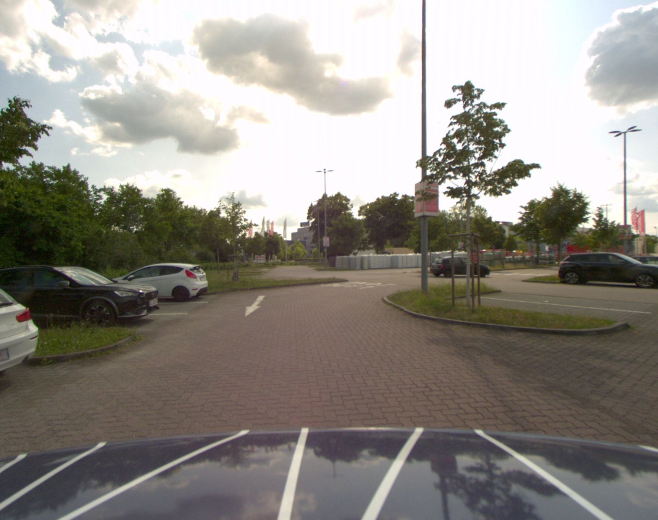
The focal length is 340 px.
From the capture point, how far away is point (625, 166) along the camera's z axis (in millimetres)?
31686

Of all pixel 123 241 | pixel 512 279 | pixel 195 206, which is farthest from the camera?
pixel 195 206

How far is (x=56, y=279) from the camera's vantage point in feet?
24.2

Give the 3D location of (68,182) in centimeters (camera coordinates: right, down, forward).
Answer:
(-2315, -683, 2830)

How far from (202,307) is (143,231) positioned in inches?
1491

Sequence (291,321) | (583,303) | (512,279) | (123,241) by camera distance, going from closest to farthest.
(291,321) → (583,303) → (512,279) → (123,241)

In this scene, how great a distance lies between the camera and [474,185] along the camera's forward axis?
8.69 m

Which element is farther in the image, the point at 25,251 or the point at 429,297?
the point at 25,251

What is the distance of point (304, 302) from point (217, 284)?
6663 mm

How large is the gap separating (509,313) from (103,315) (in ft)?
34.0

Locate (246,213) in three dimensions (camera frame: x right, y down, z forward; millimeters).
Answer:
(-4396, -2415, 17435)

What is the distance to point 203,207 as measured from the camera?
72525 mm

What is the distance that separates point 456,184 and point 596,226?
24392 millimetres

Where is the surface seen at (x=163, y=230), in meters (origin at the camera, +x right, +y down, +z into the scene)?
(-23.23, -4.05, 45.53)

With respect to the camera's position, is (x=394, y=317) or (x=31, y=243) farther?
(x=31, y=243)

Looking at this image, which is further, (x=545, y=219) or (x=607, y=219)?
(x=607, y=219)

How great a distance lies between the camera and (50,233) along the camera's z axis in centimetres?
1475

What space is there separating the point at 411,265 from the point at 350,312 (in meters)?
38.6

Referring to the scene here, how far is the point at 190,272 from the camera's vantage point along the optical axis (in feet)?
41.0

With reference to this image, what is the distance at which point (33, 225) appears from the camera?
14189 mm

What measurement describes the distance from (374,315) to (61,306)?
25.3ft

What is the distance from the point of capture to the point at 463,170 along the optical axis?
29.0ft

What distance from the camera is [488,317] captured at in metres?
8.39
